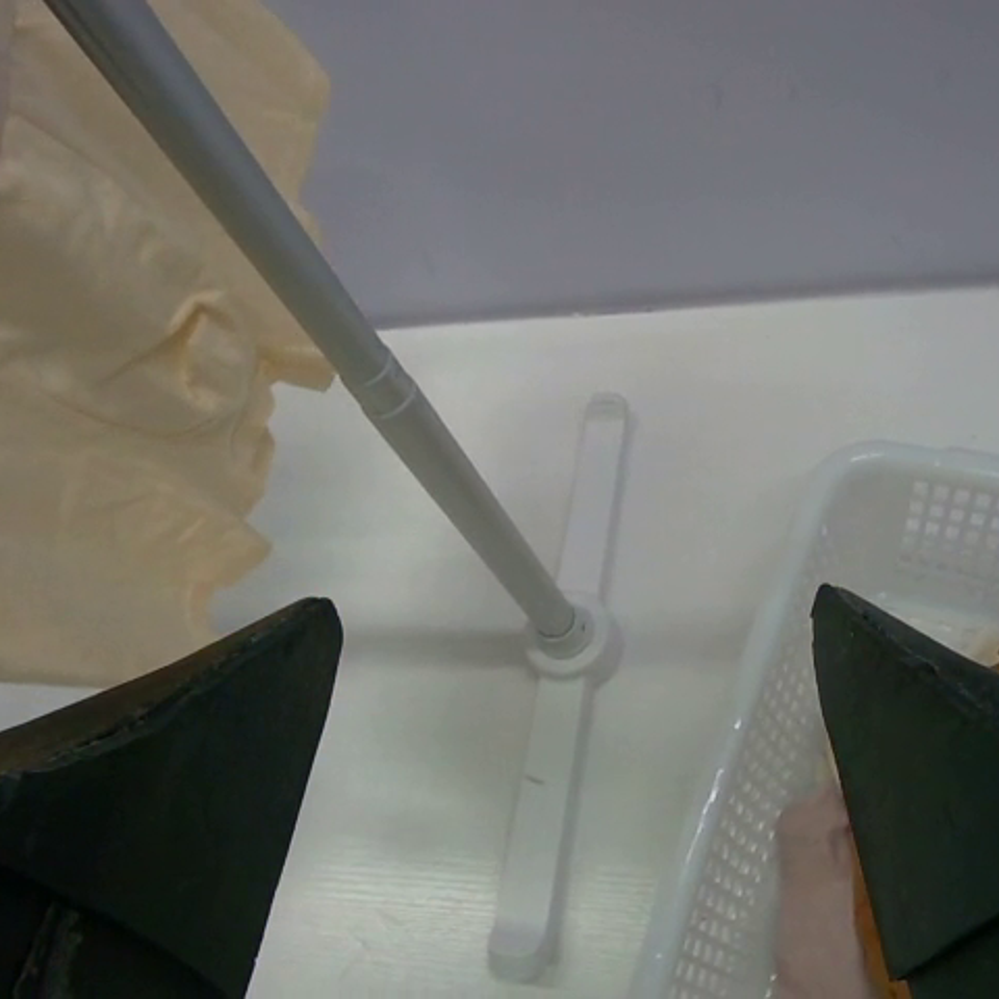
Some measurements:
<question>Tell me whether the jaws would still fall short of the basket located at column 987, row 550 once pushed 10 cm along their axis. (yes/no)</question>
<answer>Yes</answer>
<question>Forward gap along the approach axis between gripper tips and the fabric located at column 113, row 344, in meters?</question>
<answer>Looks like 0.160 m.</answer>
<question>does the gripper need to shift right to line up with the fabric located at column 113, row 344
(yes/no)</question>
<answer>No</answer>
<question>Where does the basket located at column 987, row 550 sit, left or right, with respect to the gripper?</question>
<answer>Right, as far as I can tell.</answer>
